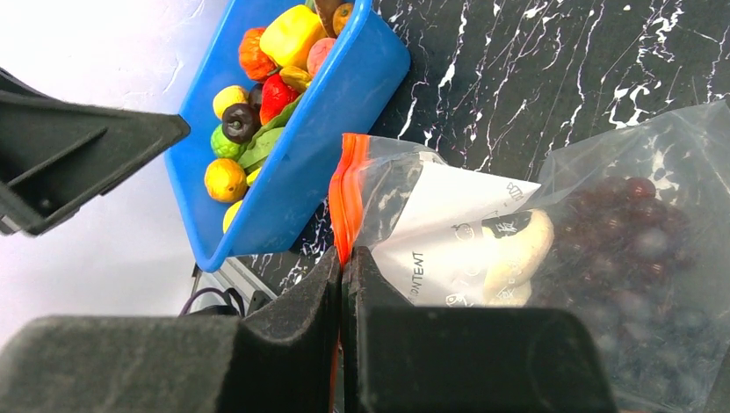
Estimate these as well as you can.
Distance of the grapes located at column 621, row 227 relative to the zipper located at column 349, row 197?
It's about 25.3 cm.
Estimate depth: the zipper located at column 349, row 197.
It's roughly 12.8 cm from the lens.
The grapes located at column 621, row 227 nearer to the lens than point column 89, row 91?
yes
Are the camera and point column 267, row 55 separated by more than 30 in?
no
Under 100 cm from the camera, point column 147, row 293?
yes
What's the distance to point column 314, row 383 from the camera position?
7.3 cm.
